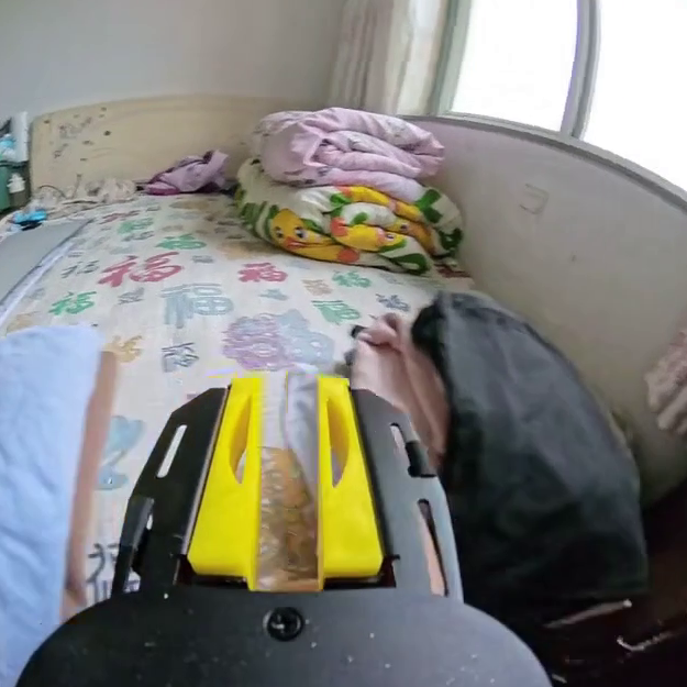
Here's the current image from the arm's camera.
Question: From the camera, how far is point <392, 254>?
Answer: 34.0 in

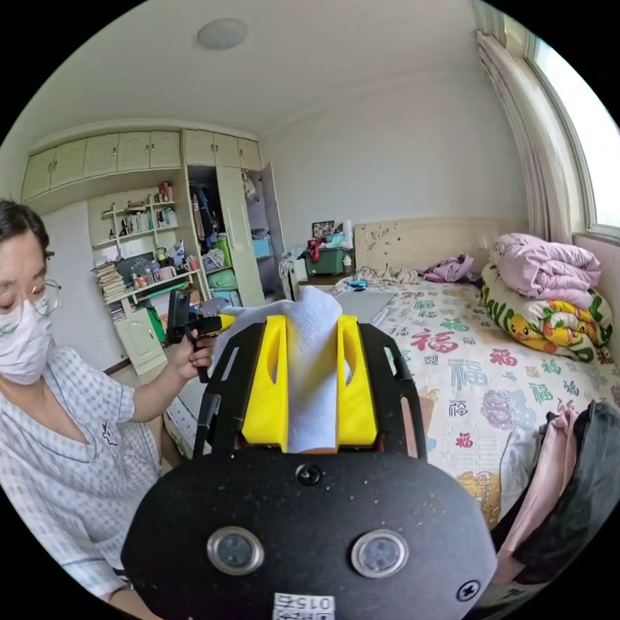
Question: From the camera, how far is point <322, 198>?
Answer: 103.1 in

